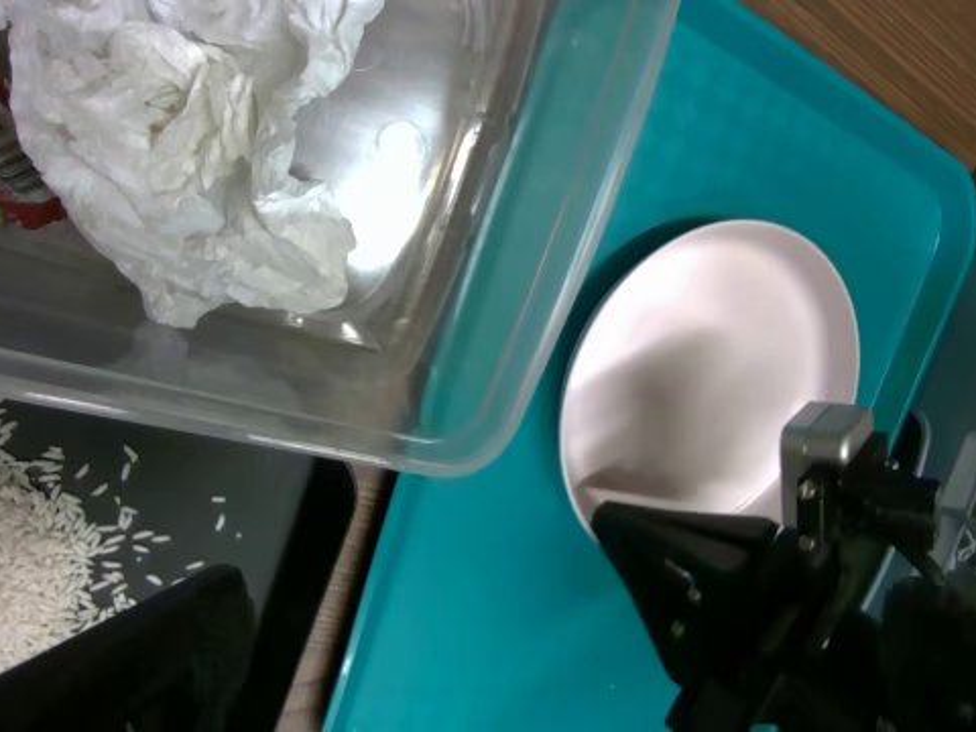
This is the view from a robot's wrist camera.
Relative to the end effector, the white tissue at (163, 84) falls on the left.
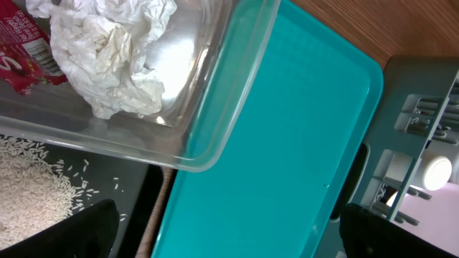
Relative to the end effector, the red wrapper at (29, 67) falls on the left.
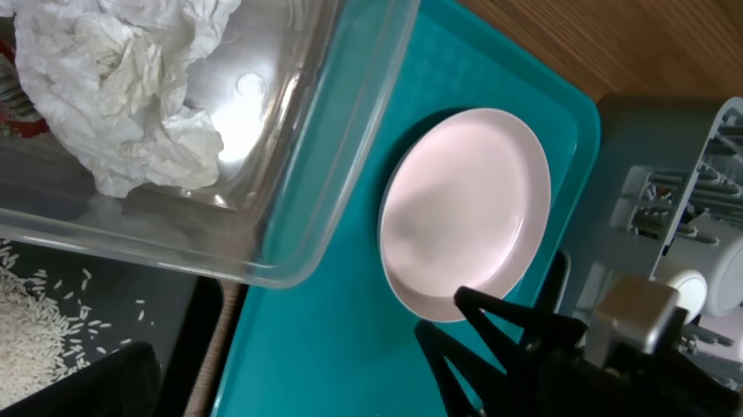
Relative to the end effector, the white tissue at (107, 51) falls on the left.
